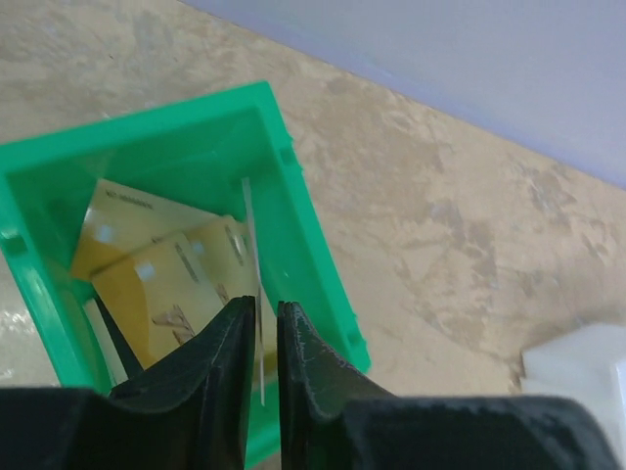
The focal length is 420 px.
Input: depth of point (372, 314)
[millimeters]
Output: 298 mm
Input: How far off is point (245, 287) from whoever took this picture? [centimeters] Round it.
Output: 25 cm
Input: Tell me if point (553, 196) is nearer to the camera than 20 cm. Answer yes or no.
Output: No
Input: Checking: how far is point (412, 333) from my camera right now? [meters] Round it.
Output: 0.31 m
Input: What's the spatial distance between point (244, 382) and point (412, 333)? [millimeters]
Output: 218 mm
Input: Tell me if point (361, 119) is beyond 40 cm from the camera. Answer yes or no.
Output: No
